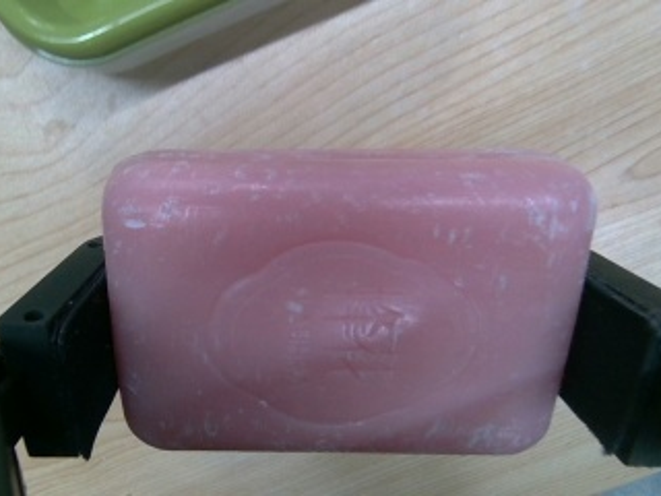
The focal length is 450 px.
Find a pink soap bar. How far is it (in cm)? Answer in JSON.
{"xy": [348, 284], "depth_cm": 6.4}
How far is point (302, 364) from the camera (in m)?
0.069
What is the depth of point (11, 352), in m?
0.064
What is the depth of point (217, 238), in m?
0.062
